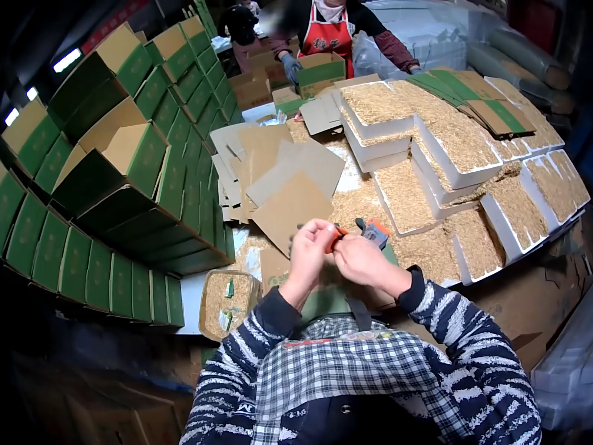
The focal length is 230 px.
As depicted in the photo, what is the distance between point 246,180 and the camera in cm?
71.9

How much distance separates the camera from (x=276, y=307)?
1.187ft

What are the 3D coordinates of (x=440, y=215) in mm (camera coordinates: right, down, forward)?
(451, -20, 616)

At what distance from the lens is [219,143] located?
0.809 m

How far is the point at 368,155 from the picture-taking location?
69.0 centimetres

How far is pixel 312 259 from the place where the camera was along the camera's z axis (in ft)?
1.190

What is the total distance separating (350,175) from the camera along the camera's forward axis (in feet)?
2.849

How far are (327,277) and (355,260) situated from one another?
30.8cm

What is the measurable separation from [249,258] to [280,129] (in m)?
0.531

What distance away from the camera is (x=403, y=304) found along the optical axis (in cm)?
36.2

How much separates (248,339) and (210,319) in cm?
42.2

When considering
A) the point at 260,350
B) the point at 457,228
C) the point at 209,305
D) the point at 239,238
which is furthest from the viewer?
the point at 239,238

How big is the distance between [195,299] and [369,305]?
25.05 inches

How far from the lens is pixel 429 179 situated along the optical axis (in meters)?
0.596

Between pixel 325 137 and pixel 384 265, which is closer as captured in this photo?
pixel 384 265

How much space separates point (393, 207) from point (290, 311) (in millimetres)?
498

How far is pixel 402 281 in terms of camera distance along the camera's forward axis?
0.351 metres

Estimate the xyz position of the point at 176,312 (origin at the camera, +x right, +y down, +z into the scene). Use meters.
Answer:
(-0.457, 0.337, 0.727)

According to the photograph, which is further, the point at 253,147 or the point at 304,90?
the point at 304,90

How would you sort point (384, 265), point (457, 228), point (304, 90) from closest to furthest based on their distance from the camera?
point (384, 265), point (457, 228), point (304, 90)

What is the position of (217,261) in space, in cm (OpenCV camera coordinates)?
(-27.3, 13.3, 74.8)

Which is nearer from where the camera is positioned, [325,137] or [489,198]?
[489,198]

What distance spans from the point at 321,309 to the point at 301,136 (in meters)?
0.712
